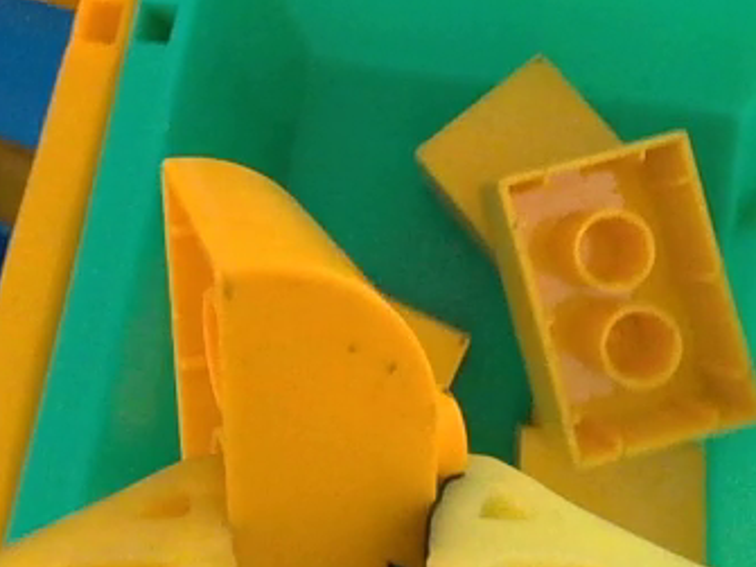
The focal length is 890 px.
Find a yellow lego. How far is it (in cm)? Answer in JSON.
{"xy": [626, 317], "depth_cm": 14.4}
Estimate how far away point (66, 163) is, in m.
0.14
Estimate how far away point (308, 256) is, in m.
0.07
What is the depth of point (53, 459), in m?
0.13
